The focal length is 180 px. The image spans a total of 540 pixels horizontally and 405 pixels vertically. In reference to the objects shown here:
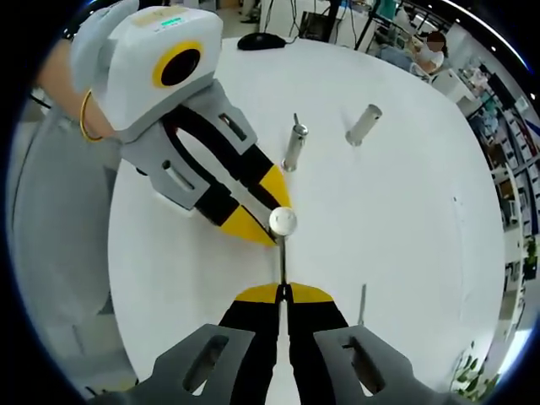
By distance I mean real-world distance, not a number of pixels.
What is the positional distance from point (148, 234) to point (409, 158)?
1.285 ft

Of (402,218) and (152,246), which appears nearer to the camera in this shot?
(152,246)

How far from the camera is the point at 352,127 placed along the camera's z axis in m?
0.212

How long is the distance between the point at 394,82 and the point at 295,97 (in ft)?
1.124

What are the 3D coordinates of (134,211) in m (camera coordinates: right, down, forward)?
(-0.178, 0.008, 0.164)

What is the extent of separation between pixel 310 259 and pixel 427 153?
1.026ft

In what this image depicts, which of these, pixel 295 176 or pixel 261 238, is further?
pixel 295 176

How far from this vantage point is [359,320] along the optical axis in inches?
6.21

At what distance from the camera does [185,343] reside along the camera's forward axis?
1.68 inches

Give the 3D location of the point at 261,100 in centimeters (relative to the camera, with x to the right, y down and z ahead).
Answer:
(-2.6, -15.4, 23.0)

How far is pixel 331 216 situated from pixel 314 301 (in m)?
0.123

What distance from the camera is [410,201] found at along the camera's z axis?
21.0cm

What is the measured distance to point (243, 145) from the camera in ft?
0.398

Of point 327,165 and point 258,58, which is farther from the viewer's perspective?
point 258,58

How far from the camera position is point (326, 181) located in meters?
0.201

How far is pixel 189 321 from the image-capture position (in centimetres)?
14.0

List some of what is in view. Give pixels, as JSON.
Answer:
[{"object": "cotter pin", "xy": [284, 264]}]

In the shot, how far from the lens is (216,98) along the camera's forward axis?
10.7 cm
